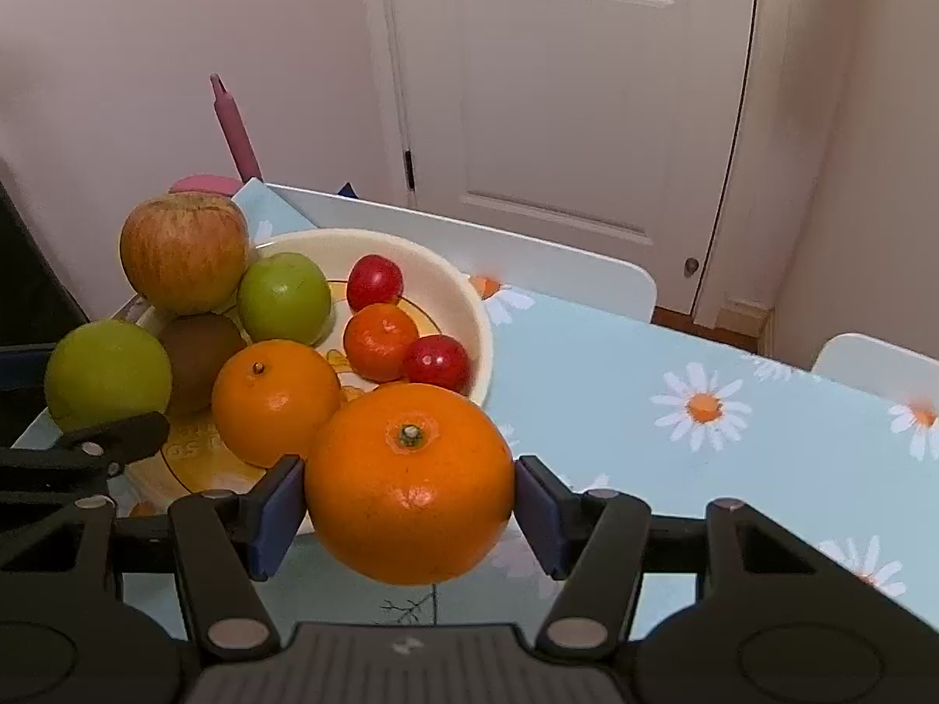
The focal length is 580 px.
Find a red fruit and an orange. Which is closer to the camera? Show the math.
Red fruit: pixel (373, 281), depth: about 32.0 cm
Orange: pixel (407, 484), depth: about 11.7 cm
Depths: 11.7 < 32.0
Closer to the camera: orange
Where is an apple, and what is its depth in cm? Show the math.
Location: (283, 292)
Edge pixels: (238, 295), (331, 300)
Size in pixels = sqrt((331 - 238)^2 + (300 - 295)^2) = 93 px
Real size: about 5.0 cm
Distance from the camera = focal length * real size / size in pixels = 580 * 5.0 / 93 = 31.2 cm
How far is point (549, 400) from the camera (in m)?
0.287
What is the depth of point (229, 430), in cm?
24.3
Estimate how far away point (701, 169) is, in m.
1.056
